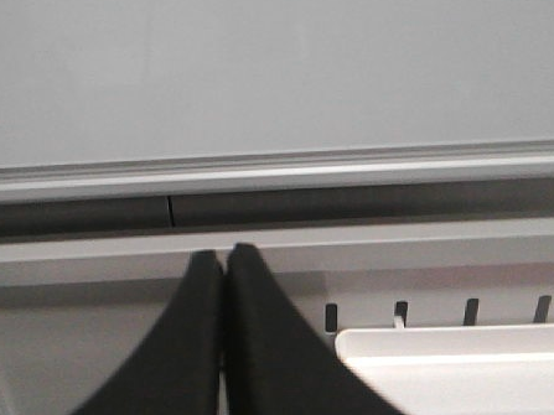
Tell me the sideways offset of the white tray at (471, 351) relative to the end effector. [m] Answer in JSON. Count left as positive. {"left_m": -0.15}
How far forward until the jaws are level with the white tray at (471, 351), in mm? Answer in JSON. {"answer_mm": 196}
